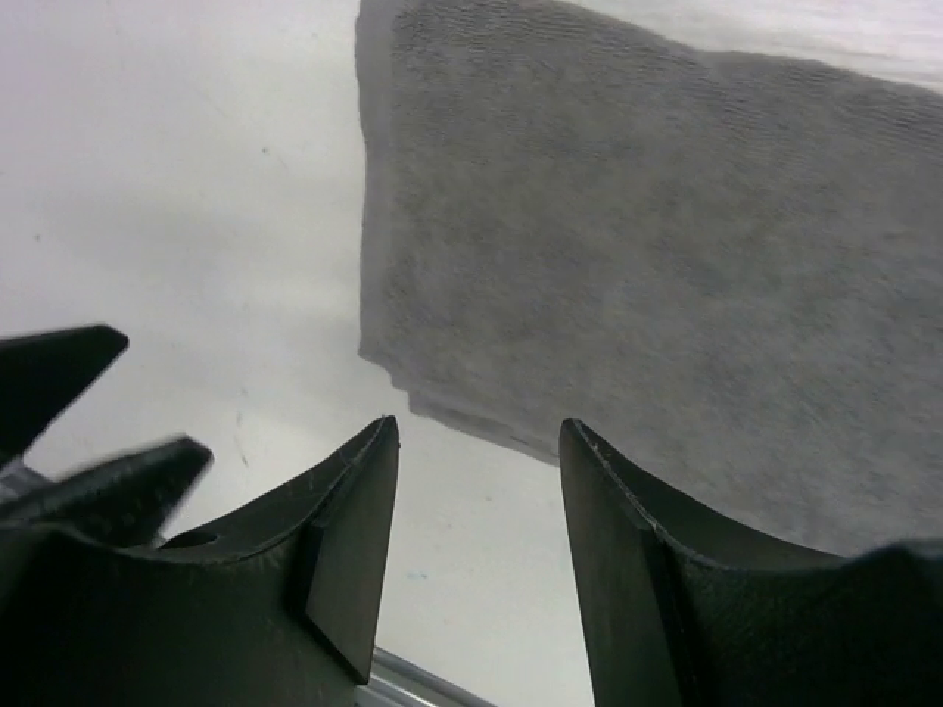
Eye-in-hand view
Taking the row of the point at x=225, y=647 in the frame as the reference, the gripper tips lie above it.
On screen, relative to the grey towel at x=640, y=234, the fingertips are lower.
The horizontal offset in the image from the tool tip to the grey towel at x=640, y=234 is 7 centimeters to the right.
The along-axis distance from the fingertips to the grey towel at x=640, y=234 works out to 12 centimeters.
